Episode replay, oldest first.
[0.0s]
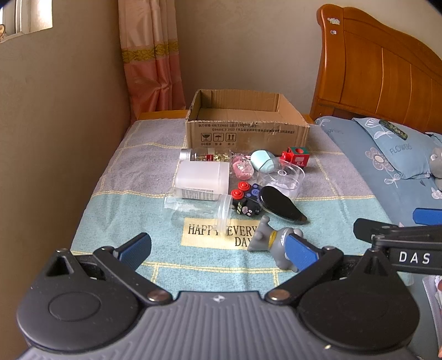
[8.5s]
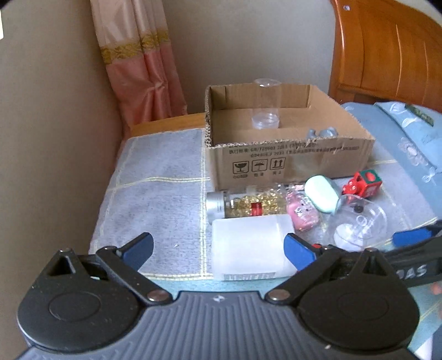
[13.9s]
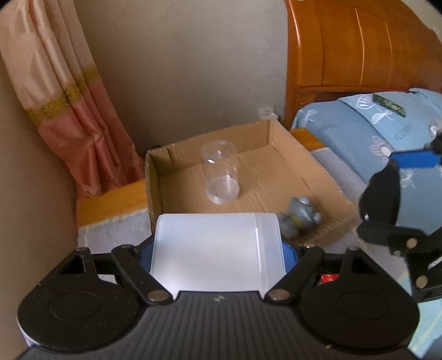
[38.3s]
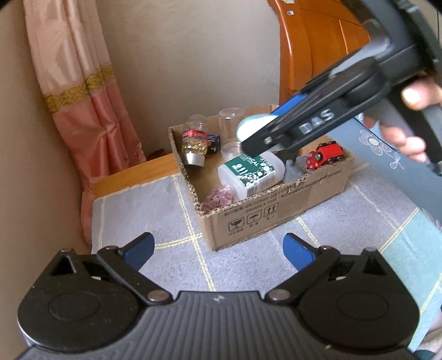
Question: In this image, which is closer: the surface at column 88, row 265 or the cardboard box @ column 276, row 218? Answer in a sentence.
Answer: The surface at column 88, row 265 is closer to the camera.

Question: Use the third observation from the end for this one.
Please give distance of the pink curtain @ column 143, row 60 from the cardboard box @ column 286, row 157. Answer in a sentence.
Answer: The distance is about 21.1 inches.

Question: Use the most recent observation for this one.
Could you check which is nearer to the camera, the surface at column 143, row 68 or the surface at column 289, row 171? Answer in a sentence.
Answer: The surface at column 289, row 171 is closer.

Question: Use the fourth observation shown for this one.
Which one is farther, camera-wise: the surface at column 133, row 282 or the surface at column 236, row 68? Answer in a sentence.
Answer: That would be the surface at column 236, row 68.

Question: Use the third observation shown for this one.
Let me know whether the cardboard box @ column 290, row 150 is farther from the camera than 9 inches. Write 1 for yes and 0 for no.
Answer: 1

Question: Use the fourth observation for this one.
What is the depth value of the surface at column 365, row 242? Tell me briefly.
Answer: Around 9.4 inches.

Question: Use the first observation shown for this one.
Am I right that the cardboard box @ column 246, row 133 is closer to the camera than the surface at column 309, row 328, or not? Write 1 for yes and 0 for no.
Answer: 0

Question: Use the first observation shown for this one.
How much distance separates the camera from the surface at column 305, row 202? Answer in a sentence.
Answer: The camera is 12.9 inches from the surface at column 305, row 202.

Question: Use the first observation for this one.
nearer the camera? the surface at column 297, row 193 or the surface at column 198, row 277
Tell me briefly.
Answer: Going with the surface at column 198, row 277.

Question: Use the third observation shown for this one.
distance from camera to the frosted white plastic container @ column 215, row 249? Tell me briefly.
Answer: 4.4 inches.

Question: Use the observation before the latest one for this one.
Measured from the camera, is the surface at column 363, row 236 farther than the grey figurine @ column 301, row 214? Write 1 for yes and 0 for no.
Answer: 0

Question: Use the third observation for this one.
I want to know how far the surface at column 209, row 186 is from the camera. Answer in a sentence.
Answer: The camera is 13.0 inches from the surface at column 209, row 186.

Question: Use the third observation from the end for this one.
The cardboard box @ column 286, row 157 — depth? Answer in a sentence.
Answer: The depth is 9.7 inches.

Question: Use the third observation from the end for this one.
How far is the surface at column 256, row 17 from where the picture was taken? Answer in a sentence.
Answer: I'd say 25.3 inches.

